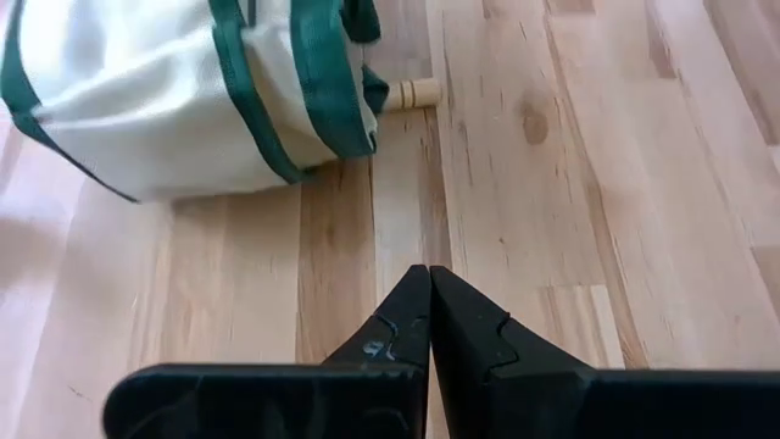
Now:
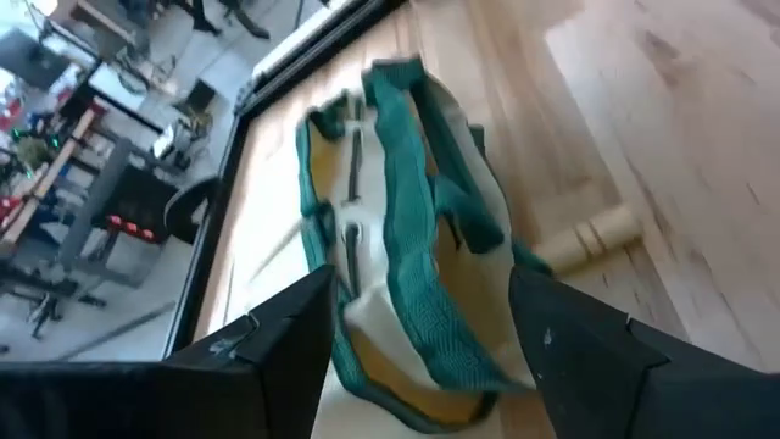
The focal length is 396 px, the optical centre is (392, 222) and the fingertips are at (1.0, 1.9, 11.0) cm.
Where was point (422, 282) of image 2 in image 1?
[325, 31]
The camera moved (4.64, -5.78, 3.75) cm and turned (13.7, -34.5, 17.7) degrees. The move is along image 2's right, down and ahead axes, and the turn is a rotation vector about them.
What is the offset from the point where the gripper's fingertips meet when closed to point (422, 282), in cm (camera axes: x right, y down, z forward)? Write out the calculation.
Match in image 1: (325, 31)
Lens distortion: small
Without the rotation = (325, 31) rotated by (-13.7, 34.5, -17.7) degrees = (527, 123)
Parallax in y = 123 - 282 = -159 px
Pixels from centre = 123 - 222 = -99 px
Depth = (focal length × move down - pixels from centre × move ahead) / parallax = (396 × (-5.78) - (-99) × 3.75) / (-159) = (-2288.88 - (-371.25)) / (-159) = -1917.63 / (-159) = 12.1 cm
Right of the camera = (x - centre x) × depth / focal length = (422 - 392) × 12.1 / 396 = 0.9 cm
Down from the camera = (y - centre y) × depth / focal length = (282 - 222) × 12.1 / 396 = 1.8 cm
From the fingertips = (right, down, depth) - fingertips = (0.9, 1.8, 12.1) - (1.0, 1.9, 11.0) = (-0.1, -0.1, 1.1) cm
Between the fingers? maybe
